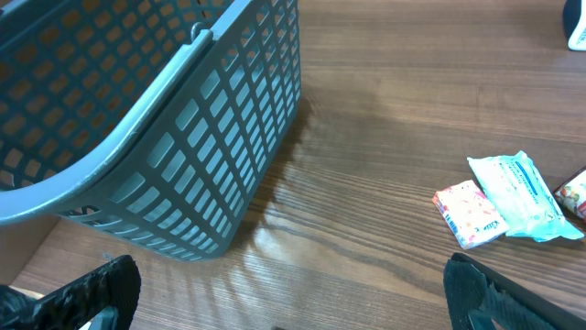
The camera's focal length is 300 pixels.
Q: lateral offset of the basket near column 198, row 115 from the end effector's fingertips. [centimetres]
Left: 8.0 centimetres.
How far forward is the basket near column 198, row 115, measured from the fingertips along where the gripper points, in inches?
6.7 inches.
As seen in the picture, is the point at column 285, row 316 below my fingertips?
Yes.
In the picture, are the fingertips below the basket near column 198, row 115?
Yes.
